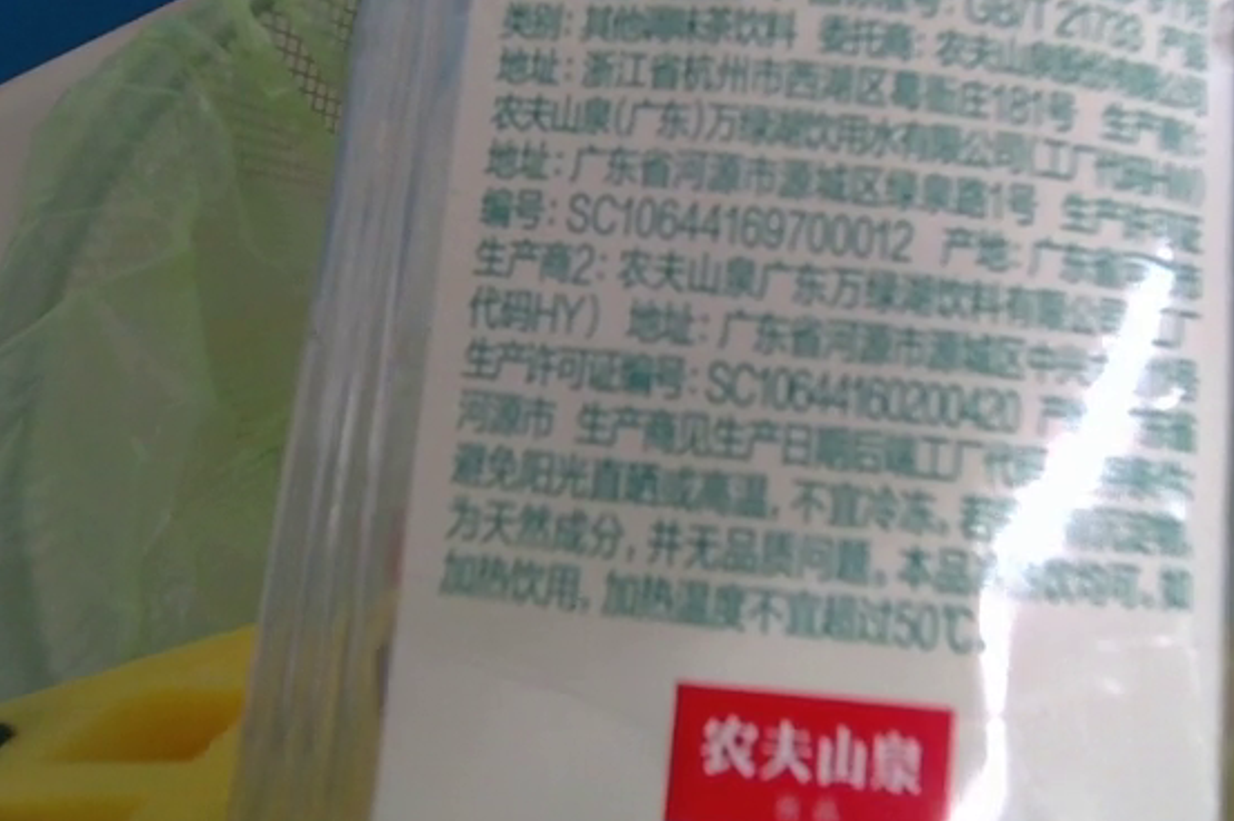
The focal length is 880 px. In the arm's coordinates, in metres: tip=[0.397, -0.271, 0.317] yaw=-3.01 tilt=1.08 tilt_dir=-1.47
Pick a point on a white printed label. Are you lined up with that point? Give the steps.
White printed label: at (826, 326)
Spot straight below the gripper: (707, 626)
Error right in the image ~ 0.004 m
Error up in the image ~ 0.001 m
Image right, in the arm's axes = (cos(yaw), sin(yaw)) = (cos(-3.01), sin(-3.01)) = (-0.991, -0.131)
Image up, in the arm's axes = (-sin(yaw), cos(yaw)) = (0.131, -0.991)
Move = error right * image right + error up * image up = 0.004 * (-0.991, -0.131) + 0.001 * (0.131, -0.991) = (-0.004, -0.002) m
New position = tip + move = (0.397, -0.271) + (-0.004, -0.002) = (0.393, -0.273) m
Distance to move = sqrt((-0.004)**2 + (-0.002)**2) = 0.004 m
Lined up (within 0.02 m)? 0.004 < 0.02, so yes
